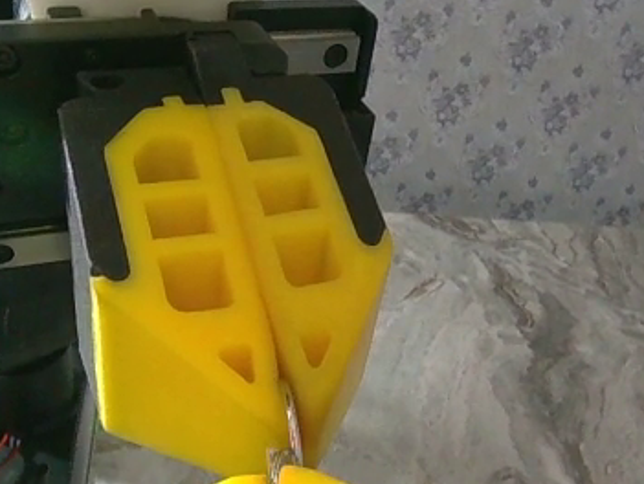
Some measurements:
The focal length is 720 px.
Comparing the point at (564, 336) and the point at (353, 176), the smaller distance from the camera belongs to the point at (353, 176).
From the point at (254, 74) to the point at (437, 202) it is 67.1 centimeters.
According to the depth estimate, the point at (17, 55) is 12.9 centimeters from the camera.
